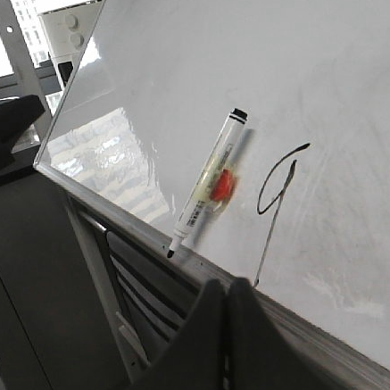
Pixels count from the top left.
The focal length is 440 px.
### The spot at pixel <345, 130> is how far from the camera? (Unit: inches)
Around 11.4 in.

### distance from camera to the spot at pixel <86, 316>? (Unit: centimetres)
Around 130.1 cm.

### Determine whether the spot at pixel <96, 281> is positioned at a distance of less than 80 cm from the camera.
Nope.

